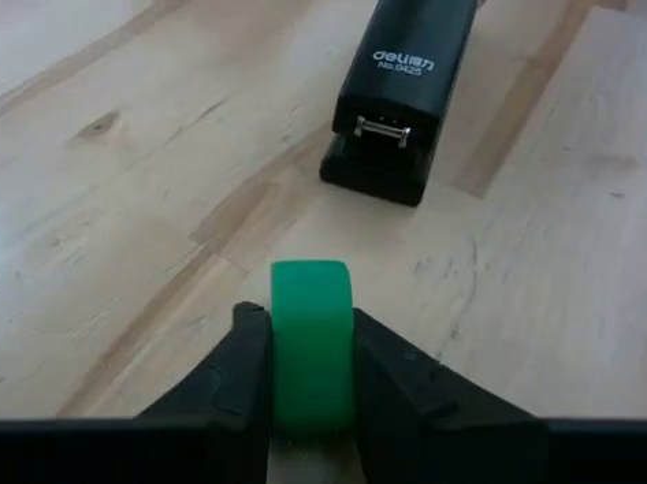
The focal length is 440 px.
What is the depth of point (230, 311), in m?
0.123
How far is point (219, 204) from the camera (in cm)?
14.6
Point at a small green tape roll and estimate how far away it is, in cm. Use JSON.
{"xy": [311, 289], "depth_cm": 10.1}
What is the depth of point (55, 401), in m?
0.109
